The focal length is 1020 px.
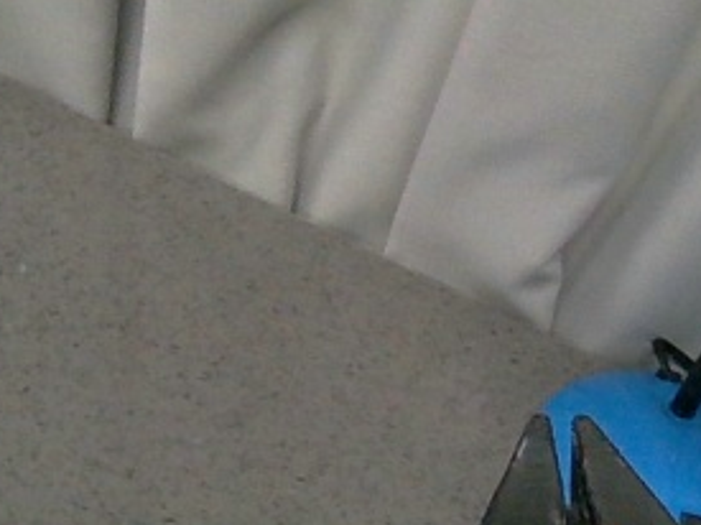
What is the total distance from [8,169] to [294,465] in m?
0.23

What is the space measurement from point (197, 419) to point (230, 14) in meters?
0.19

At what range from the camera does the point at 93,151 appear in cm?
56.1

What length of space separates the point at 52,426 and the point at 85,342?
4.7 cm

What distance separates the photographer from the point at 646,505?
0.08 meters

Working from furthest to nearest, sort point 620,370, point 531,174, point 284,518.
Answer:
point 620,370, point 531,174, point 284,518

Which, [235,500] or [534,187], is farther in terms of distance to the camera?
[534,187]

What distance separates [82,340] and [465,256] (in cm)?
18.3

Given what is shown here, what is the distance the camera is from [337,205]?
54.9 cm

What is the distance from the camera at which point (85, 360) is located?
0.46 m

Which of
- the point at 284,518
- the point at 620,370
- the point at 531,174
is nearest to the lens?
the point at 284,518

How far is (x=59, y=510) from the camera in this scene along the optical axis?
16.13 inches

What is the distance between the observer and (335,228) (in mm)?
552

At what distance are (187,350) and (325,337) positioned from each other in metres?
0.07

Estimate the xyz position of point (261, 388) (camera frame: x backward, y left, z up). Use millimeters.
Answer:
(-466, 39, -56)

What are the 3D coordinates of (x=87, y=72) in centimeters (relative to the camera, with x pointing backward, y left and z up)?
(-56.5, 14.2, 10.4)

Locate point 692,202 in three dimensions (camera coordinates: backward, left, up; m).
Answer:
(-0.438, -0.152, 0.027)

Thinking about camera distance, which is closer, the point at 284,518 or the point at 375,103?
the point at 284,518

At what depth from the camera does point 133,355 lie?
46.9 centimetres

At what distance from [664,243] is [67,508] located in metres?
0.28

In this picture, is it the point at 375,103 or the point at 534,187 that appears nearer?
the point at 534,187

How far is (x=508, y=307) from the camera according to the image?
514 millimetres

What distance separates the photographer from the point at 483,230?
486 millimetres
